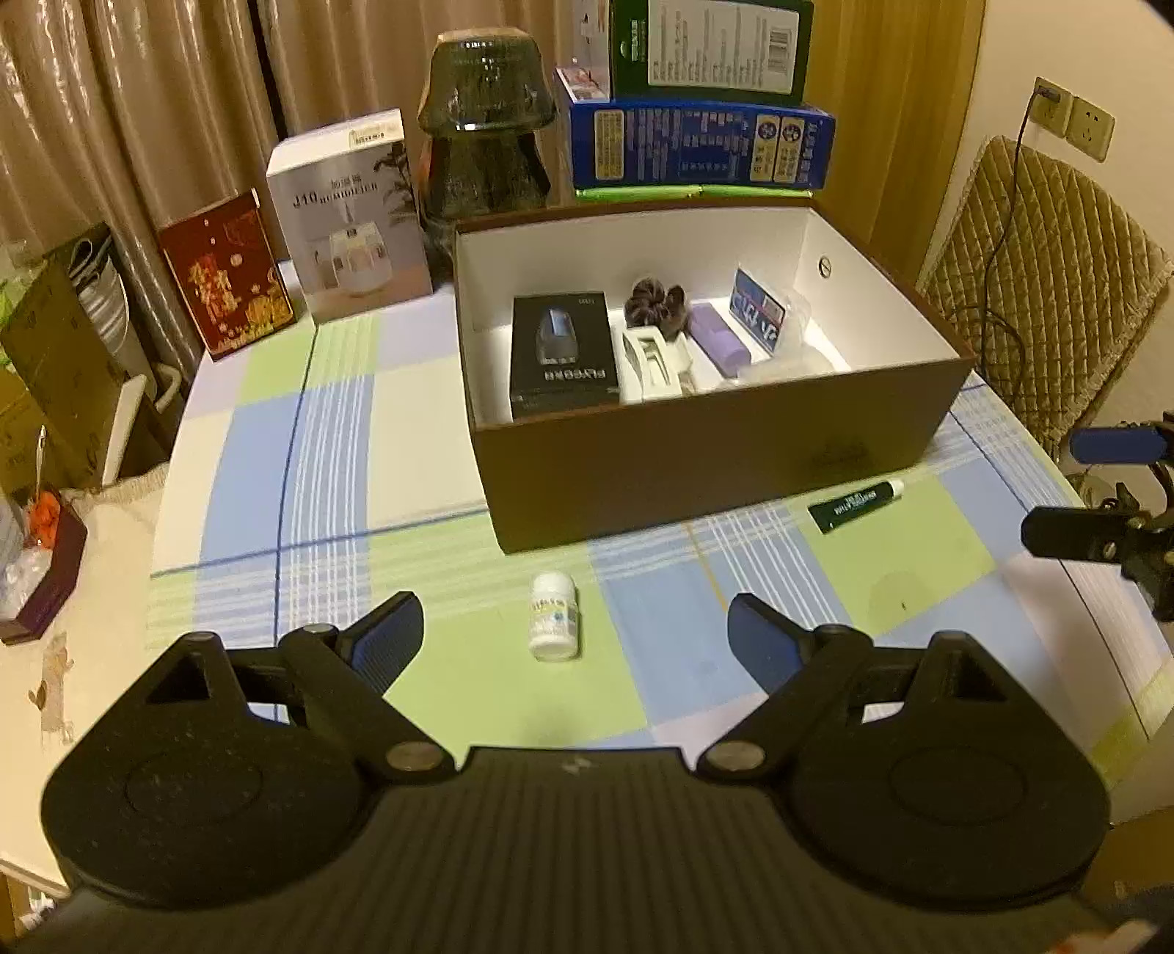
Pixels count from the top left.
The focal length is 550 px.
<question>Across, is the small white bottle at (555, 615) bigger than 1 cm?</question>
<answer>Yes</answer>
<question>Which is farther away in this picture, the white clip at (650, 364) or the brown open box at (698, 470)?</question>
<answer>The white clip</answer>
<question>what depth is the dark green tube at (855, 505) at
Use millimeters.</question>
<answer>360 mm</answer>
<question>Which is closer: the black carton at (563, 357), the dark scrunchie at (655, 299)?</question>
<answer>The black carton</answer>
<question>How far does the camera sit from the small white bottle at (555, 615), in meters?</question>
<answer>0.299 m</answer>
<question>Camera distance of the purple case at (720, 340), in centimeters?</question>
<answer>45.0 cm</answer>
